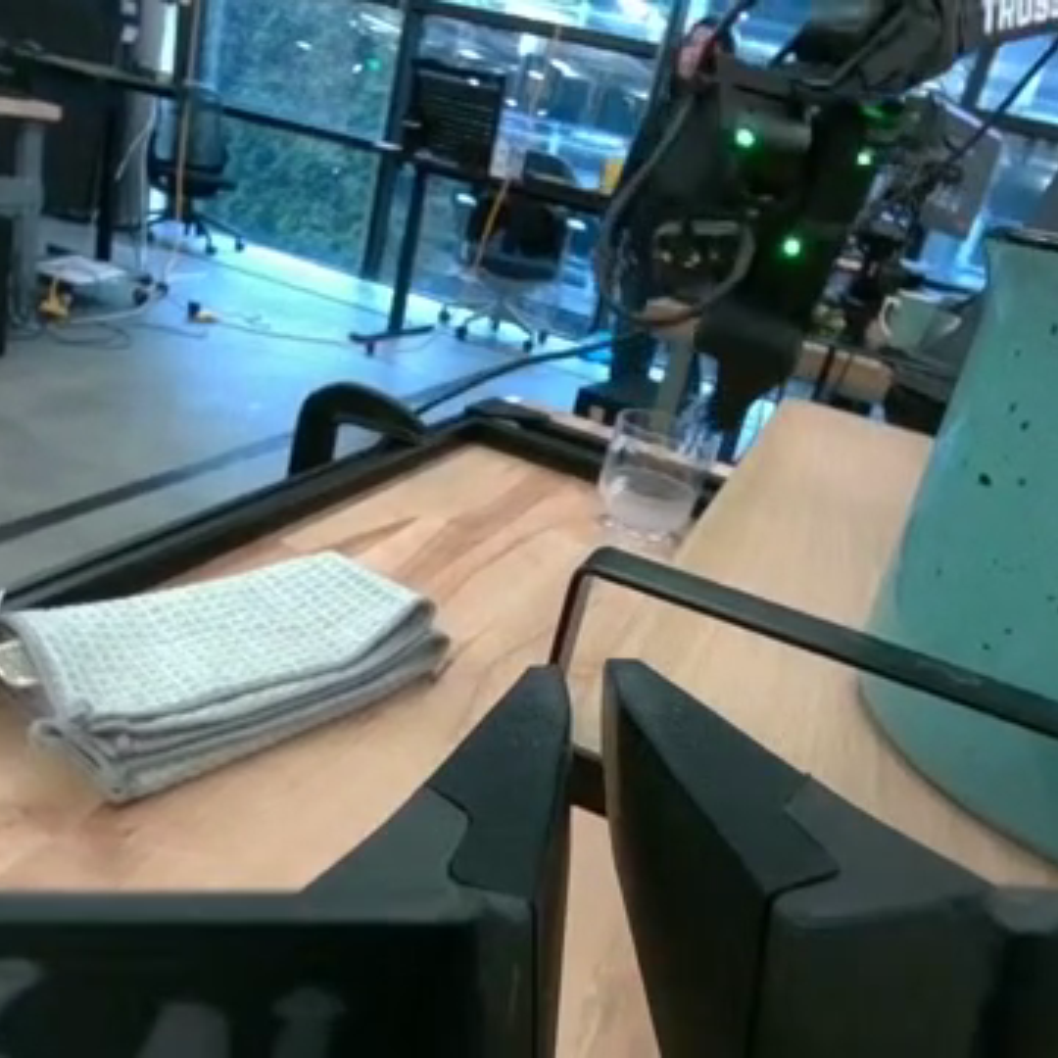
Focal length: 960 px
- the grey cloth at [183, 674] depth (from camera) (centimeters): 37.8
